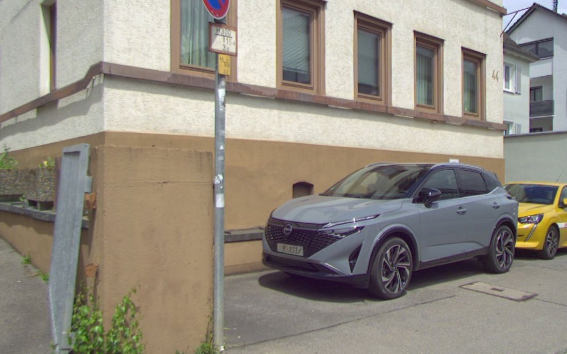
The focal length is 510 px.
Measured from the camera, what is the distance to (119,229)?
341 cm

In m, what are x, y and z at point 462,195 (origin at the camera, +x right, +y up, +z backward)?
(2.49, -0.24, -7.07)

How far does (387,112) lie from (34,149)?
6385 mm

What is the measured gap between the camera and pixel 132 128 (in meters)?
6.68

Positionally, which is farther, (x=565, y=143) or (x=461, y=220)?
(x=565, y=143)

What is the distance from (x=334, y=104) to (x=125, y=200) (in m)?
6.05

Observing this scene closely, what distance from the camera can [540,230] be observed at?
29.1 feet

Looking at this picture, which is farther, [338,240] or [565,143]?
[565,143]

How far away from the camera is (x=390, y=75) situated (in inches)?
394

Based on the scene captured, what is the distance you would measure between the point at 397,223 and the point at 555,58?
31599mm

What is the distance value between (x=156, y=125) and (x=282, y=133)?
2.19m

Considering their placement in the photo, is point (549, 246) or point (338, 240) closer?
point (338, 240)

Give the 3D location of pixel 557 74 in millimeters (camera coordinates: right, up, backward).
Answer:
(17291, 6261, -32002)

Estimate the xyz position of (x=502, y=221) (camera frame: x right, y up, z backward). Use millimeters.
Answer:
(3295, -654, -7621)

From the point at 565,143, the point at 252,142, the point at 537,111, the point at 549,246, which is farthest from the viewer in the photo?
the point at 537,111

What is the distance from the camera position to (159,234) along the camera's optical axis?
3583 mm

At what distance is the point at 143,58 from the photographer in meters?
6.76

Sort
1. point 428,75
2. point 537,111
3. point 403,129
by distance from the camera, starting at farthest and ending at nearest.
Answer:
1. point 537,111
2. point 428,75
3. point 403,129

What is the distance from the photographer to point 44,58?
343 inches

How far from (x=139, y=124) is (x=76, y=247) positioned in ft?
11.0

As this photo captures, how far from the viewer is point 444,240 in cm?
655

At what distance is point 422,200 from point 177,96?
139 inches

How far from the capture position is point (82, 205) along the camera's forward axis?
335 cm
